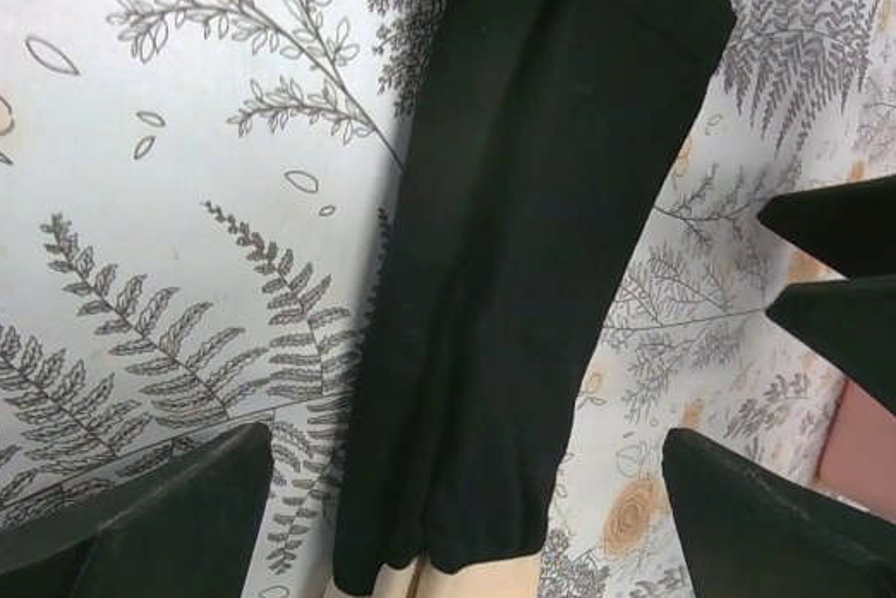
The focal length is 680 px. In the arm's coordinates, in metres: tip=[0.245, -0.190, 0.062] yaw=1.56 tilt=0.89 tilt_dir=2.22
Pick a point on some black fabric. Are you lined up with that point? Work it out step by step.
Black fabric: at (575, 54)
Going straight down, the gripper lands at: (381, 400)
Gap right in the picture: about 0.051 m
Gap up in the picture: about 0.082 m
Picture right, in the arm's axes = (cos(yaw), sin(yaw)) = (cos(1.56), sin(1.56)) = (0.011, 1.000)
Picture up, in the arm's axes = (-sin(yaw), cos(yaw)) = (-1.000, 0.011)
Move = gap right * picture right + gap up * picture up = 0.051 * (0.011, 1.000) + 0.082 * (-1.000, 0.011) = (-0.081, 0.052) m
New position = tip + move = (0.245, -0.190) + (-0.081, 0.052) = (0.164, -0.138) m
Distance to move = sqrt((-0.081)^2 + 0.052^2) = 0.096 m
Lined up (within 0.02 m)? 0.096 >= 0.02, so no
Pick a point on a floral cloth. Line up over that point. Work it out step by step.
Floral cloth: at (170, 141)
Going straight down, the gripper lands at: (381, 400)
Gap right in the picture: about -0.039 m
Gap up in the picture: about 0.063 m
Picture right, in the arm's axes = (cos(yaw), sin(yaw)) = (cos(1.56), sin(1.56)) = (0.011, 1.000)
Picture up, in the arm's axes = (-sin(yaw), cos(yaw)) = (-1.000, 0.011)
Move = gap right * picture right + gap up * picture up = -0.039 * (0.011, 1.000) + 0.063 * (-1.000, 0.011) = (-0.063, -0.038) m
New position = tip + move = (0.245, -0.190) + (-0.063, -0.038) = (0.182, -0.228) m
Distance to move = sqrt((-0.063)^2 + (-0.038)^2) = 0.074 m
Lined up before the move (within 0.02 m)? 0.074 >= 0.02, so no
